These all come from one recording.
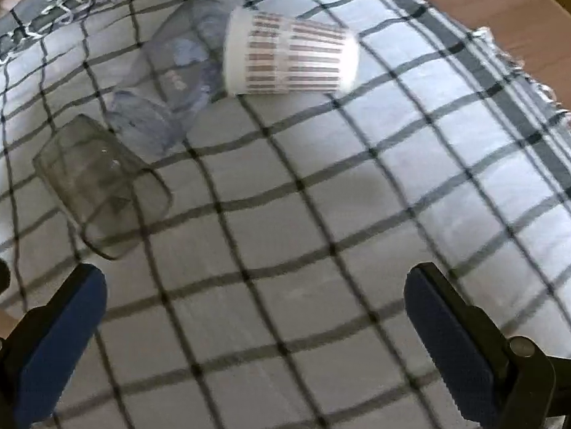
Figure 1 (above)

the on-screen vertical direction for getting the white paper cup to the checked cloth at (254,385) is down
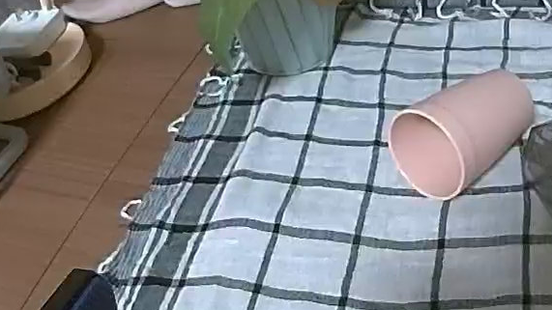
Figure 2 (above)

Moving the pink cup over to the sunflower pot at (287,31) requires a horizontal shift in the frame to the left.
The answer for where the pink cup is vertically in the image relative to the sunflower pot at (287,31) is down.
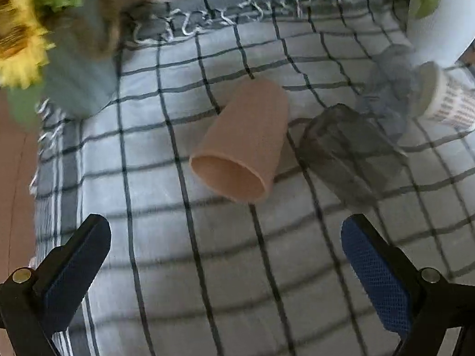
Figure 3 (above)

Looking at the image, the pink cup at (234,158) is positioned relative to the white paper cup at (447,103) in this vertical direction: down.
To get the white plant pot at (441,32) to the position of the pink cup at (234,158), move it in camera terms 31 cm left, 17 cm down and 10 cm back.
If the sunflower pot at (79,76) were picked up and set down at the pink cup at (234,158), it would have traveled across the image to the right.
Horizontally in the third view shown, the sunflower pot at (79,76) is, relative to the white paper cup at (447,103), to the left.
